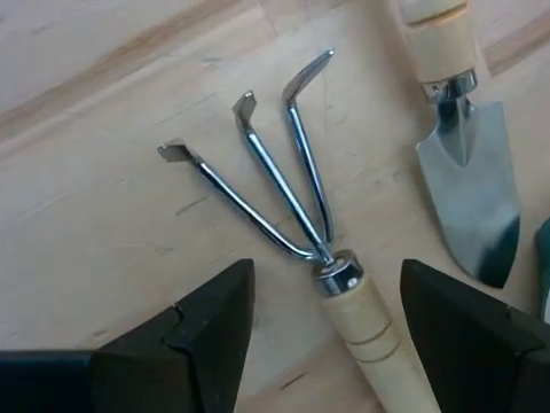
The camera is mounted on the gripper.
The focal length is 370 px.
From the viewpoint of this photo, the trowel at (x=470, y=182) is 12.5 cm away.
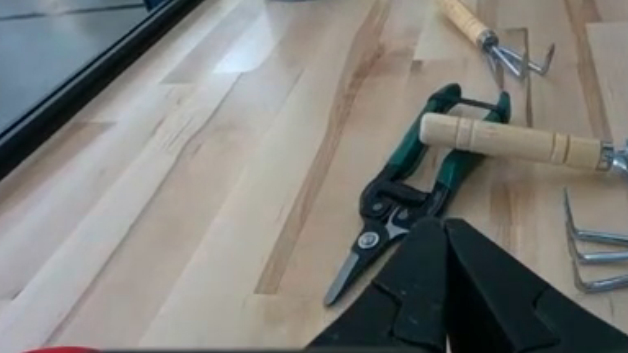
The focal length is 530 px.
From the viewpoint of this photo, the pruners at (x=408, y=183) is 29.3 cm away.
